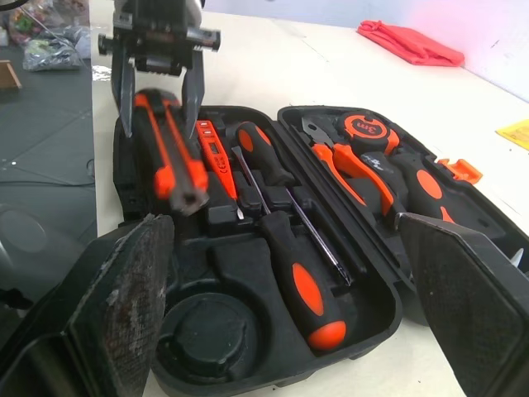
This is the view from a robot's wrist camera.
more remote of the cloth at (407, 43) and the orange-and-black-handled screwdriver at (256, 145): The cloth.
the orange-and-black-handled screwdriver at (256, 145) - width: 24 millimeters.
